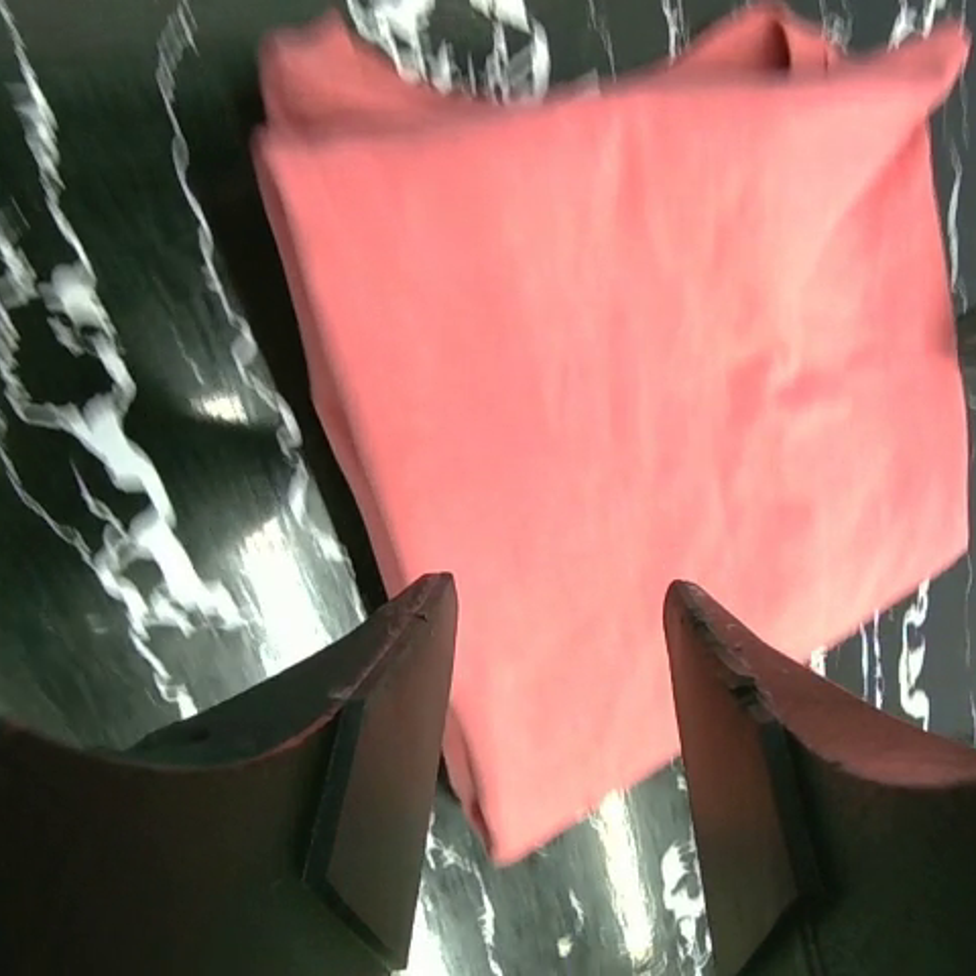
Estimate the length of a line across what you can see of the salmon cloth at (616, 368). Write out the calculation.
Real size ~ 21.0 cm
Edges: (610, 85), (627, 785)
Size in pixels = sqrt((627 - 610)**2 + (785 - 85)**2) = 700 px
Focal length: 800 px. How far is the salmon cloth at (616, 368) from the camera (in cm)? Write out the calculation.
Depth = focal length * real size / size in pixels = 800 * 21.0 / 700 = 24.0 cm
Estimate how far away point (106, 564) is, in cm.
18.6
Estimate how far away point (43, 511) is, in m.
0.177
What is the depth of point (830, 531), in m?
0.295
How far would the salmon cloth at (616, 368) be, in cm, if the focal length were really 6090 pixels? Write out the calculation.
Depth = focal length * real size / size in pixels = 6090 * 21.0 / 700 = 182.7 cm
